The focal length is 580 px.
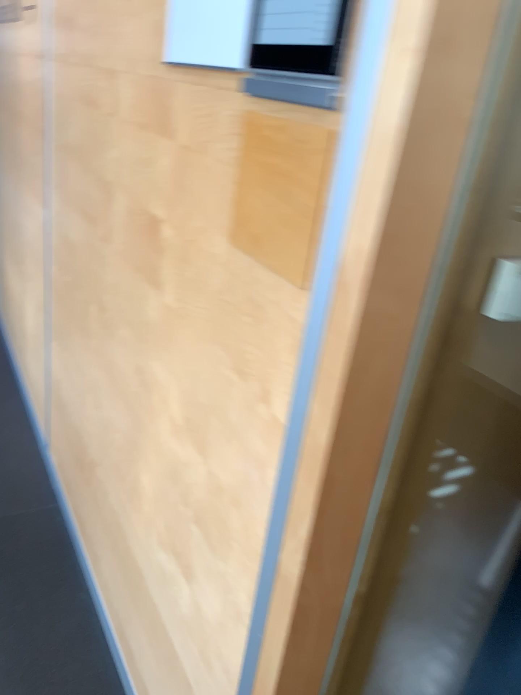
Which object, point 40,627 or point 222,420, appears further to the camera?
point 40,627

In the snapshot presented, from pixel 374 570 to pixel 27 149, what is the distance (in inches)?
82.1

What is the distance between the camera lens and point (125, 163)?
128 cm

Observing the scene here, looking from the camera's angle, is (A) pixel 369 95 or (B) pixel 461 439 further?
(B) pixel 461 439

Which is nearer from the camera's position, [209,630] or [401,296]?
[401,296]

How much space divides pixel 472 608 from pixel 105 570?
98 centimetres

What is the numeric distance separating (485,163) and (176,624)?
1.07m

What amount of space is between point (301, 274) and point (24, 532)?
5.97 ft

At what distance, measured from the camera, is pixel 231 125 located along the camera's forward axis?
0.88 metres

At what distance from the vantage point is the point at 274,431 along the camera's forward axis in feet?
2.64

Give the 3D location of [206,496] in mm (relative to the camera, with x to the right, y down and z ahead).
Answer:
(-94, 277, 1017)

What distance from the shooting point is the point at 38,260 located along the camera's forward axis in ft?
7.82

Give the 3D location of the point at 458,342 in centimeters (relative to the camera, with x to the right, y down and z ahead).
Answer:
(27, 0, 78)

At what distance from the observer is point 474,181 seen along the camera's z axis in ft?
1.97

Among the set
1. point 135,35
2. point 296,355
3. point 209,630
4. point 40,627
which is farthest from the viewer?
point 40,627

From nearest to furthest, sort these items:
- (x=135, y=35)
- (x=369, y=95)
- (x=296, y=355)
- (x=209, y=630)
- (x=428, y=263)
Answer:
(x=369, y=95)
(x=428, y=263)
(x=296, y=355)
(x=209, y=630)
(x=135, y=35)

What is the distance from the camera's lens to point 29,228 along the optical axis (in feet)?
7.75

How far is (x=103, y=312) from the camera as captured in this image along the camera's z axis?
4.89 ft

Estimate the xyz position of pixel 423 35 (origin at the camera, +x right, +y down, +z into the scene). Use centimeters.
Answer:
(15, -27, 52)

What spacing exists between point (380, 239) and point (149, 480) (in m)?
0.90

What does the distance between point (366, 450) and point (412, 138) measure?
14.5 inches

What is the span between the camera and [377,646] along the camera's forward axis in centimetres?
104

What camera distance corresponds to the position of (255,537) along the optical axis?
2.79 feet
